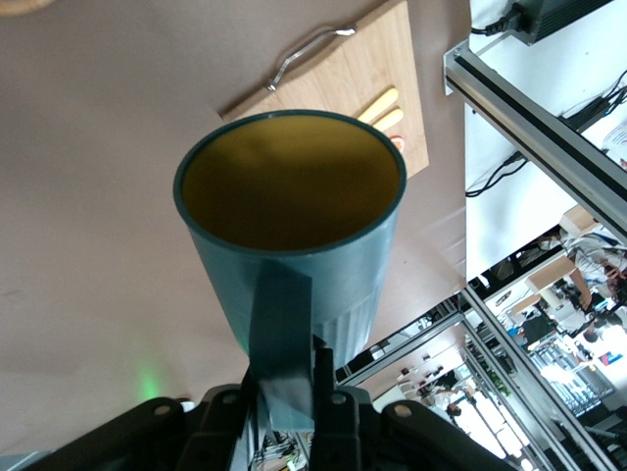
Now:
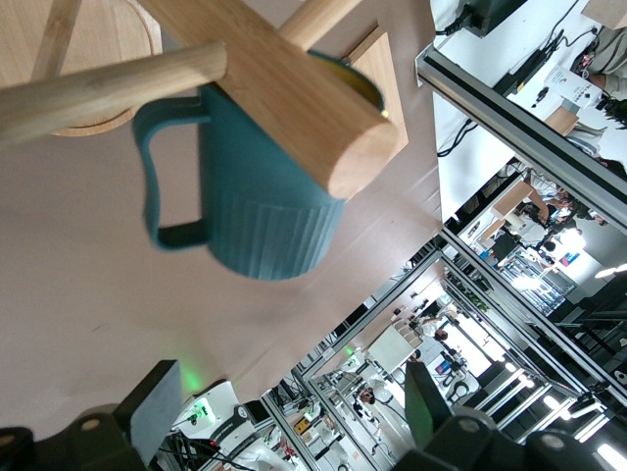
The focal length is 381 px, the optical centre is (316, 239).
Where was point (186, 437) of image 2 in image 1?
hidden
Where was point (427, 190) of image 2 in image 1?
[450, 236]
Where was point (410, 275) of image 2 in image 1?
[425, 333]
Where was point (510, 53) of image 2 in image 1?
[567, 89]
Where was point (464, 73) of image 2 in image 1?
[500, 78]
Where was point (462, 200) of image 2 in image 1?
[493, 260]
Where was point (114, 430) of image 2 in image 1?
on the gripper
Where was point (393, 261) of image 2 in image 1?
[404, 310]
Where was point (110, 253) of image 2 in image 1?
[25, 197]
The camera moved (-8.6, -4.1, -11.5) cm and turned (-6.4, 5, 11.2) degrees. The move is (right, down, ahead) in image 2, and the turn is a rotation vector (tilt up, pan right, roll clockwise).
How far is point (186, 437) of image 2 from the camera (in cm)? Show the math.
Match in image 1: hidden, so can't triangulate
Estimated depth ≈ 115.8 cm
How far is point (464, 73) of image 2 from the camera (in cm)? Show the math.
Match in image 1: (500, 78)
Lens distortion: small
With the camera's turn undone = (500, 78) rotated by (6.4, -5, -11.2) degrees = (431, 1)
Shift in y = 1 - 73 = -72 px
Pixels from centre = 1 - 239 = -238 px
Depth = (focal length · move down - pixels from centre · move ahead) / shift = (381 · (-4.1) - (-238) · (-11.5)) / (-72) = (-1562.1 - 2737) / (-72) = -4299.1 / (-72) = 59.7 cm
